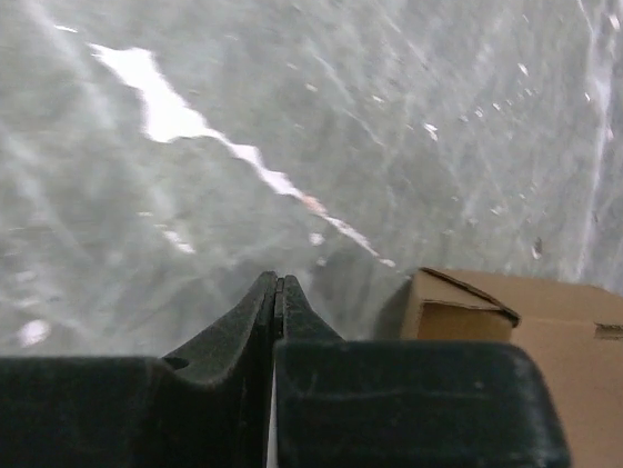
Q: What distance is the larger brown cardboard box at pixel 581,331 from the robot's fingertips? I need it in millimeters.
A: About 95 mm from the larger brown cardboard box at pixel 581,331.
